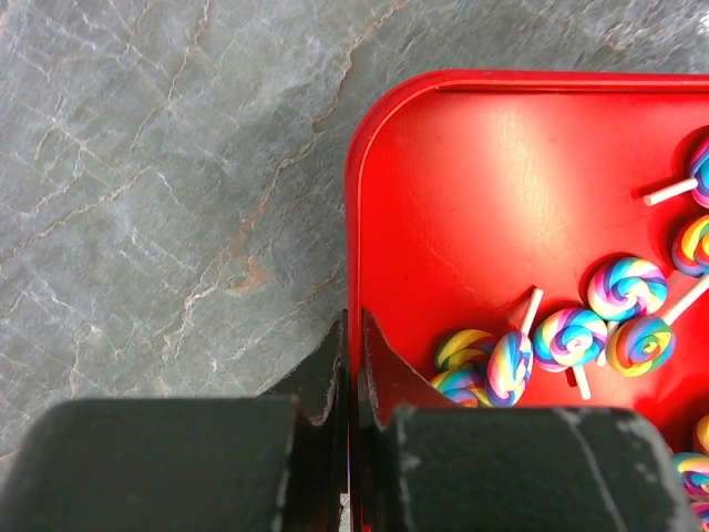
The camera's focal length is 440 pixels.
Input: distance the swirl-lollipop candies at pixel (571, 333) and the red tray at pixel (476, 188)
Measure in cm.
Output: It comes to 6.0 cm.
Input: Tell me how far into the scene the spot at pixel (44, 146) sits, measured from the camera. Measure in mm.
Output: Roughly 184 mm from the viewpoint.
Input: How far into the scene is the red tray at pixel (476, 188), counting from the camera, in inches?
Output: That's 5.7 in.
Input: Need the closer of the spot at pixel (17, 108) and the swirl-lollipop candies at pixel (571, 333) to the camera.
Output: Pretty sure it's the swirl-lollipop candies at pixel (571, 333).
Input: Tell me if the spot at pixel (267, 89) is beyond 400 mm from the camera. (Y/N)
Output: N
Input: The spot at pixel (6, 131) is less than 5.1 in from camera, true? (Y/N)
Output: N
